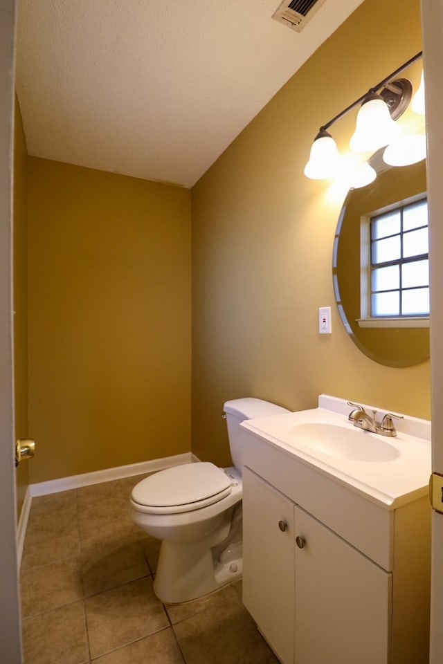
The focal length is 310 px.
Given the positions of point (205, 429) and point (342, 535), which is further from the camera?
point (205, 429)

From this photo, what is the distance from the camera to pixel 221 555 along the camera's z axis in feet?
5.10

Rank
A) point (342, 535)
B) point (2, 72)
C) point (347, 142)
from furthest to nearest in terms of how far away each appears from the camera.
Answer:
point (347, 142), point (342, 535), point (2, 72)

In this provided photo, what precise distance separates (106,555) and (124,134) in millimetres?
2493

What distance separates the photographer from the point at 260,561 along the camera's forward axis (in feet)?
3.57

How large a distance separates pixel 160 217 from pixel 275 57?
4.80 feet

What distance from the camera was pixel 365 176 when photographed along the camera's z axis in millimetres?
1176

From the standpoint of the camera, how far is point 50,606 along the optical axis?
134 centimetres

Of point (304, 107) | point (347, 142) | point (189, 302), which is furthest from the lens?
point (189, 302)

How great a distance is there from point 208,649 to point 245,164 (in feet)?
7.87

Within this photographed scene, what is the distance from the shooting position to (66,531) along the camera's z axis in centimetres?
185

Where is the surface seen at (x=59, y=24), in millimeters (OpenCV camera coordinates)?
(-670, -1271, 1266)

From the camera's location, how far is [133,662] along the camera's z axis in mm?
1119

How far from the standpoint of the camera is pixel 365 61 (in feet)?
3.83

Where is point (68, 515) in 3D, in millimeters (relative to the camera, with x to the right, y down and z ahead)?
(-1008, 1208, 2014)

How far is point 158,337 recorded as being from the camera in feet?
8.68

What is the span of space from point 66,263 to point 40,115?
0.91 metres

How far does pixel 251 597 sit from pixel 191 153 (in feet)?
8.25

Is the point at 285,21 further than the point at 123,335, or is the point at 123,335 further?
the point at 123,335

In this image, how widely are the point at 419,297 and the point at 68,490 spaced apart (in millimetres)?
2584

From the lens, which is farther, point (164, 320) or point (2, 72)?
point (164, 320)

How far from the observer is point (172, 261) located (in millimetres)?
2689

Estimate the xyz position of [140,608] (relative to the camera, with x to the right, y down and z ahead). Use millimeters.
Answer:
(-354, 1214, 1345)
